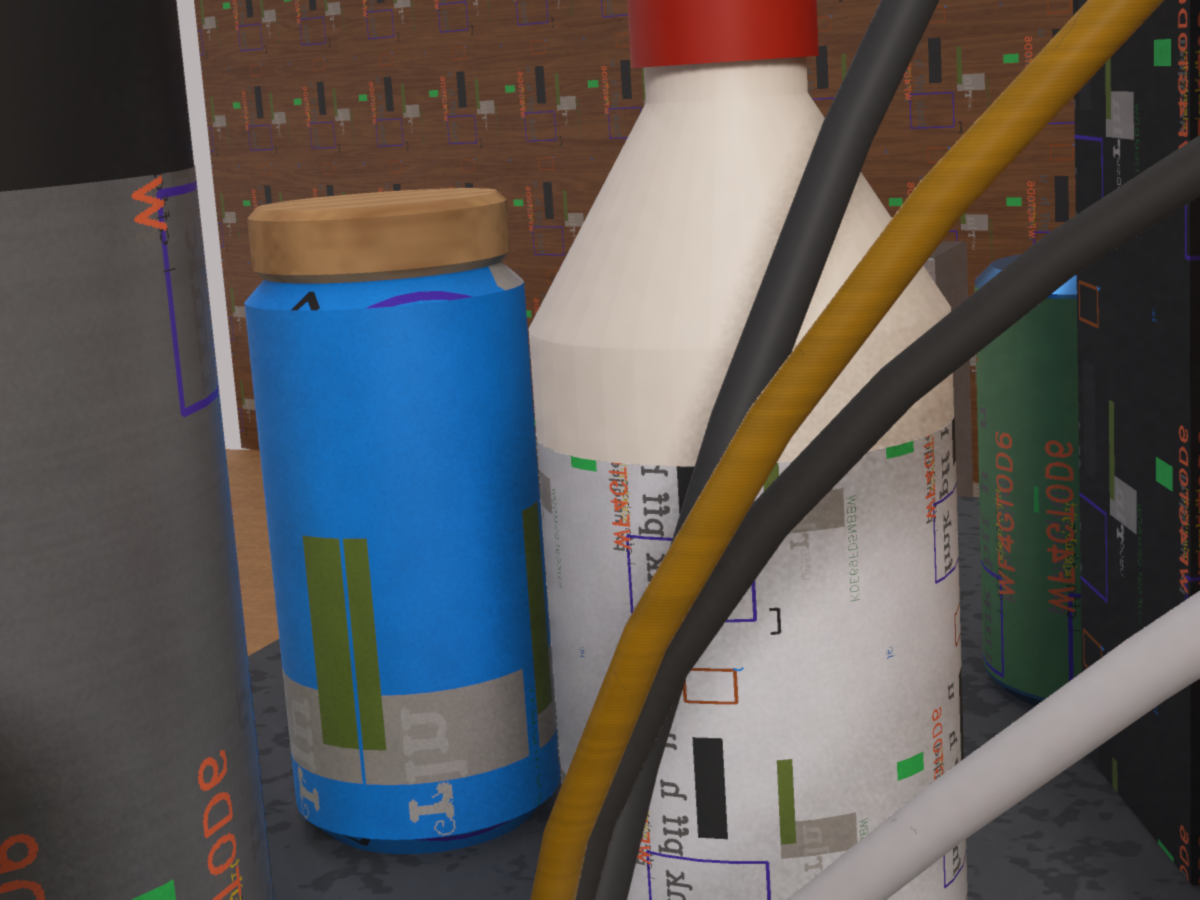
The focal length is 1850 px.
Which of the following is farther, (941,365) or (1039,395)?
(1039,395)

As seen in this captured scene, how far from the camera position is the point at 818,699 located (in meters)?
0.282

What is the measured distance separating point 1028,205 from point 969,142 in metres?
3.706

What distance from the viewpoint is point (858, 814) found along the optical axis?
0.288 meters

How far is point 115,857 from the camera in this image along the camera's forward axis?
23.6 cm

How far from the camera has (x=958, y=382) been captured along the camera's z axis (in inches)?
138.50

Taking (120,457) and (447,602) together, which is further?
(447,602)

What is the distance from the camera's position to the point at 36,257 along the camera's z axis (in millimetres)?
220

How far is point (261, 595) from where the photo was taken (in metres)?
4.040

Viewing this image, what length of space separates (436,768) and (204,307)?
0.166m

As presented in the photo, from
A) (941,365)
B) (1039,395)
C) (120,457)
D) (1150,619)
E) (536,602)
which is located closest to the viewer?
(941,365)

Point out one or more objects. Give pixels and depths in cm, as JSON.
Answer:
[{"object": "jar", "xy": [403, 515], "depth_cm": 38.2}]

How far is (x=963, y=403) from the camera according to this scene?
3565mm

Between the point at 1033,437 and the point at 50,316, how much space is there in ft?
0.930

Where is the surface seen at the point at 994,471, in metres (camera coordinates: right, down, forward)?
(0.099, 0.005, 0.464)

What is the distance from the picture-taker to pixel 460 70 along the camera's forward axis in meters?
4.774

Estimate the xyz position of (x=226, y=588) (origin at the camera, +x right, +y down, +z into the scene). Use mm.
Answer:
(-52, 19, 256)

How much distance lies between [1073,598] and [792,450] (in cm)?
19.9
